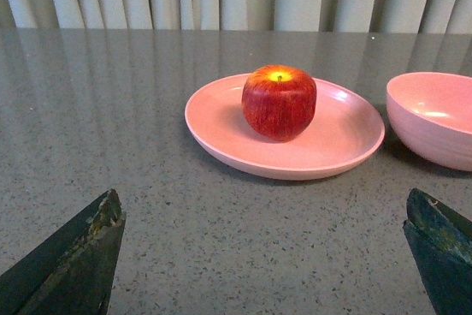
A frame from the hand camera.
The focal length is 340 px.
1. Depth to the apple, please. [centimeters] Roughly is fine.
The camera is 30 cm from the apple.
2. Any idea how wide the apple is, in centimeters? Roughly is fine.
About 7 cm, judging by the image.
3. Estimate how far from the lens the plate is. [centimeters] Roughly is fine.
The camera is 35 cm from the plate.
